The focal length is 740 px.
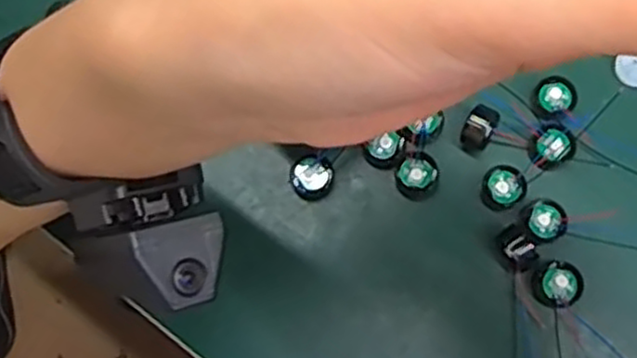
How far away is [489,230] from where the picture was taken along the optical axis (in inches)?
14.16

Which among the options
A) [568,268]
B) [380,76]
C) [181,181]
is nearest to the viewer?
[380,76]

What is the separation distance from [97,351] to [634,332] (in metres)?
0.90

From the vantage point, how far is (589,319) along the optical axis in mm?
344

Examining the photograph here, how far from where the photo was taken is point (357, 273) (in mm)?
360

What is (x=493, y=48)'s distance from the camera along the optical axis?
0.11 meters

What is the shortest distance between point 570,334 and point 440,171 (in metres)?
0.10

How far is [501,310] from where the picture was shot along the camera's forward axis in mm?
350

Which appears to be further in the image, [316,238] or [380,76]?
[316,238]

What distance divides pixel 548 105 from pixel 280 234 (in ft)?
0.48

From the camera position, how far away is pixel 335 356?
0.35 meters

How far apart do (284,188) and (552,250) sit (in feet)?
0.43

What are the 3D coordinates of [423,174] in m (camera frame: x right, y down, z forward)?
(0.051, -0.002, 0.357)

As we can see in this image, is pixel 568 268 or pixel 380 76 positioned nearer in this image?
pixel 380 76

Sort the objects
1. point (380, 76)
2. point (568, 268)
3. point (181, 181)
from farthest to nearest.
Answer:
point (568, 268) > point (181, 181) > point (380, 76)

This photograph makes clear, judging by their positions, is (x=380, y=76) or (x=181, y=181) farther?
(x=181, y=181)

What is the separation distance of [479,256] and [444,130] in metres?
0.06

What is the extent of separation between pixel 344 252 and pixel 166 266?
143 mm

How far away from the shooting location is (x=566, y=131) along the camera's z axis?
36.0 cm

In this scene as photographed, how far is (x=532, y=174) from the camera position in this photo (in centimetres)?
35.0

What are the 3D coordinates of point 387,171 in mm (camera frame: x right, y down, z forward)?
(34, -4, 368)

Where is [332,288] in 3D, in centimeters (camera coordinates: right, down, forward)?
(0.7, 5.3, 36.0)

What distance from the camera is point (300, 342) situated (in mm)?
357
